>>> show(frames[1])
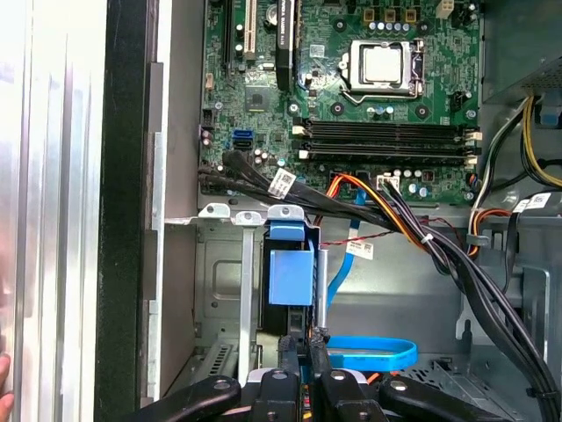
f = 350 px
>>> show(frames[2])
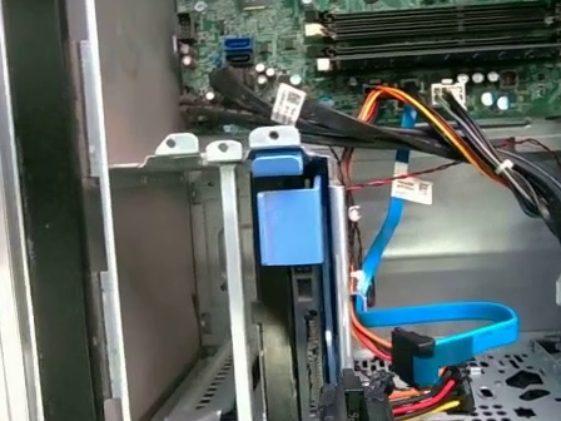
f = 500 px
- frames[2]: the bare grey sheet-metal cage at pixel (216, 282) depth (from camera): 336 mm
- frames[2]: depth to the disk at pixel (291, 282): 178 mm
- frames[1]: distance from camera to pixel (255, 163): 302 mm
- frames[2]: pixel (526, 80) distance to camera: 287 mm
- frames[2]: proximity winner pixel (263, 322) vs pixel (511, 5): pixel (263, 322)
